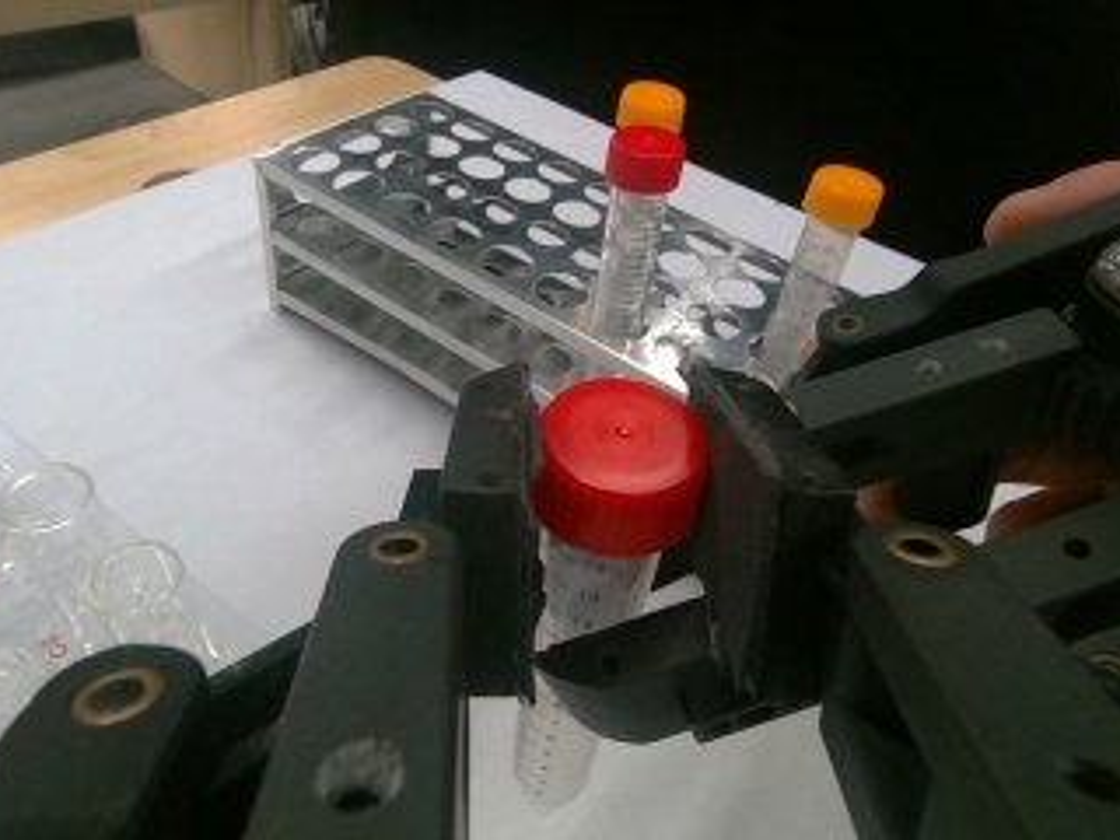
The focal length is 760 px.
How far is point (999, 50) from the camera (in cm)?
80.3
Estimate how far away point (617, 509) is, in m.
0.084
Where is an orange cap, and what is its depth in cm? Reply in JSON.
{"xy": [845, 194], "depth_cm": 22.2}
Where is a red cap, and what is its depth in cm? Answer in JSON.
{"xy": [621, 477], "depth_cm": 8.5}
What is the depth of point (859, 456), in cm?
13.2
